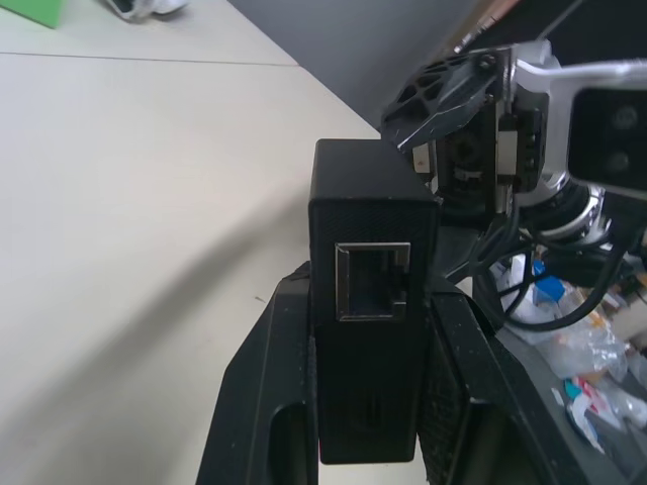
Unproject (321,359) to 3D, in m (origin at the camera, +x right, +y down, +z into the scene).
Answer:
(0.000, 0.021, 0.074)

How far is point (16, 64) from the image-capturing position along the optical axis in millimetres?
249

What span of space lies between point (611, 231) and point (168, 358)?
30.5cm

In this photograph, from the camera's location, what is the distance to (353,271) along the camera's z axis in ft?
0.223

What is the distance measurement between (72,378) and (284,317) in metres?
0.126

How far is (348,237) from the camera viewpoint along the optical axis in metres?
0.067

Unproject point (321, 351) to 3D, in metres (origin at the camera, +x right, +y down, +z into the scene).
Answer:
(0.000, 0.020, 0.073)

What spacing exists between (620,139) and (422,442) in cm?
13.3

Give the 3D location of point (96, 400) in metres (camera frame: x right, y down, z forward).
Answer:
(-0.087, 0.060, 0.152)

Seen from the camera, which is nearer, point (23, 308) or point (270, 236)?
point (23, 308)

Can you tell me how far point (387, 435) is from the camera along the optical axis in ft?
0.252

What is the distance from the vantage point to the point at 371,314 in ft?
0.229

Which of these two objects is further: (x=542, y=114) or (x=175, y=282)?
(x=175, y=282)

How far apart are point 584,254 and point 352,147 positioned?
0.937 feet

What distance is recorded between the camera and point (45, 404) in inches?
5.56

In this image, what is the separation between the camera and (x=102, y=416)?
149 mm

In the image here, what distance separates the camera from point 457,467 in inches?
2.49

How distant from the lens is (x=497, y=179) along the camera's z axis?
0.156 metres

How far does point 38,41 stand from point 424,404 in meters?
0.343

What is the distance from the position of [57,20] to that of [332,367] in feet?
1.150

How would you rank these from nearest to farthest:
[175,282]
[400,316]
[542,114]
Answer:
[400,316] < [542,114] < [175,282]

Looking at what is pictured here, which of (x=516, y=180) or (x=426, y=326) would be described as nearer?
(x=426, y=326)

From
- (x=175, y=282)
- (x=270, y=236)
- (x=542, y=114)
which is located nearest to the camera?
(x=542, y=114)
